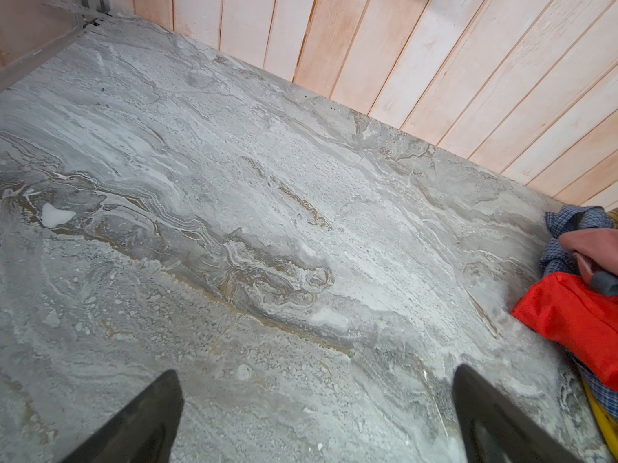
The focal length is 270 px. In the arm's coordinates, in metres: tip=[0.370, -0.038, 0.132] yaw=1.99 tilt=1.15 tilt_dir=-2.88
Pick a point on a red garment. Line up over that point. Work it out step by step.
Red garment: at (610, 328)
Going straight down, the gripper lands at: (255, 416)
Offset right in the image ≈ 0.325 m
Offset up in the image ≈ 0.069 m
Image right, in the arm's axes = (cos(yaw), sin(yaw)) = (cos(1.99), sin(1.99)) = (-0.407, 0.913)
Image up, in the arm's axes = (-sin(yaw), cos(yaw)) = (-0.913, -0.407)
Move = offset right × image right + offset up × image up = 0.325 × (-0.407, 0.913) + 0.069 × (-0.913, -0.407) = (-0.195, 0.269) m
New position = tip + move = (0.370, -0.038) + (-0.195, 0.269) = (0.175, 0.231) m
Distance to move = √((-0.195)² + 0.269²) = 0.332 m
Lined up before the move (within 0.02 m)? 0.332 ≥ 0.02, so no
